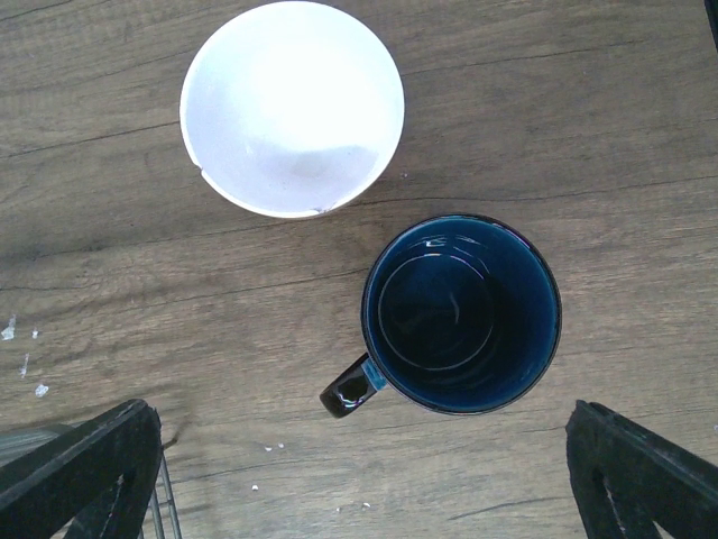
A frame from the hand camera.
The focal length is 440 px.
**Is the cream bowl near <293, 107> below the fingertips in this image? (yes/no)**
no

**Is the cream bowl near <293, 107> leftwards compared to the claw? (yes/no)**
yes

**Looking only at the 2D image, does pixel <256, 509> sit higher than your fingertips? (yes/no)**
no

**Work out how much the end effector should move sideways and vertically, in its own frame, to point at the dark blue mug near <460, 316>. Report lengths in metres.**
right by 0.060 metres, then down by 0.069 metres

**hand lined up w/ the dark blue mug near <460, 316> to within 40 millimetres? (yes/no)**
no

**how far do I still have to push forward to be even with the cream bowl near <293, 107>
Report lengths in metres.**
about 0.227 metres

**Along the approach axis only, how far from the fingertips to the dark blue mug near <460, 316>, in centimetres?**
about 16.2 centimetres

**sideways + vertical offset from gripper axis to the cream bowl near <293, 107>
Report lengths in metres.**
left by 0.046 metres, then up by 0.047 metres

